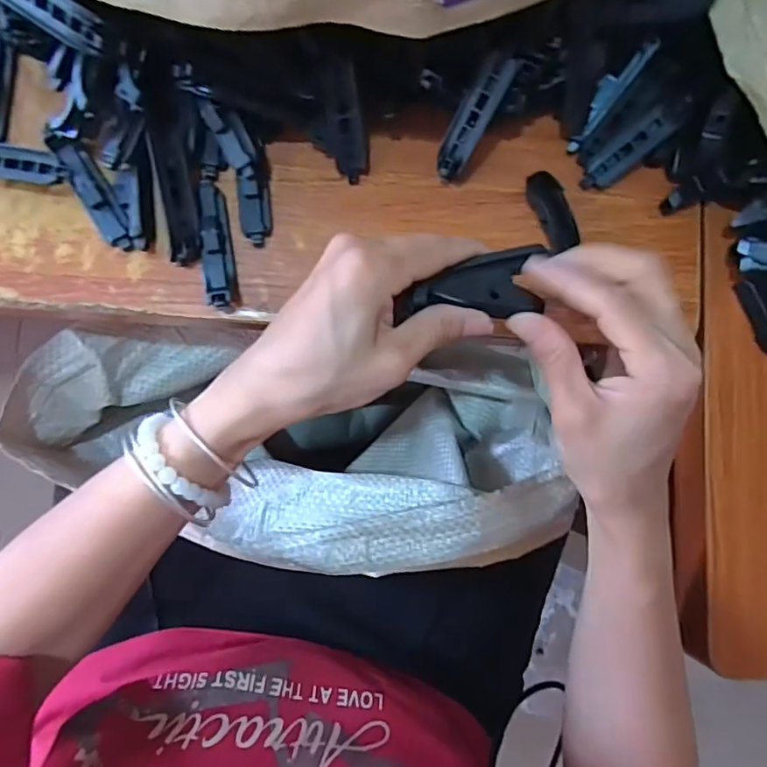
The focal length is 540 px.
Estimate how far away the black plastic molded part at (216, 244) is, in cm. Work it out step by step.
Edges: (206, 180), (225, 309)
True span ≈ 7.4 cm
Apparent span = √((225 - 206)² + (309 - 180)²) = 130 px
Distance = focal length · true span / apparent span = 540 · 7.4 / 130 = 30.7 cm
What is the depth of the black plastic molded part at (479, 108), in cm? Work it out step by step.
Edges: (508, 54), (440, 176)
True span ≈ 7.8 cm
Apparent span = √((508 - 440)² + (176 - 54)²) = 140 px
Distance = focal length · true span / apparent span = 540 · 7.8 / 140 = 30.1 cm
